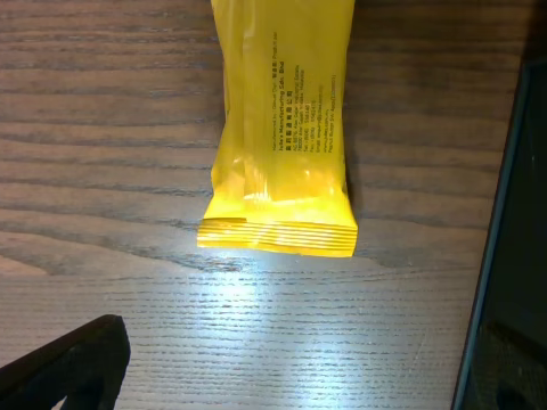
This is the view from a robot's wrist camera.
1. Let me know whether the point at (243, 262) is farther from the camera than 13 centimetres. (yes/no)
Yes
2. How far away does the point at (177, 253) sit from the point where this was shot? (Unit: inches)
7.0 inches
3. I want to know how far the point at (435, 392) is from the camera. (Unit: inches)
7.3 inches
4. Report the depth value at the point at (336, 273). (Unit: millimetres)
174 millimetres
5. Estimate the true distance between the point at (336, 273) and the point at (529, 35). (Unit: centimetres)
12.8 centimetres
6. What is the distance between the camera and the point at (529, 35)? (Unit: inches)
5.5 inches
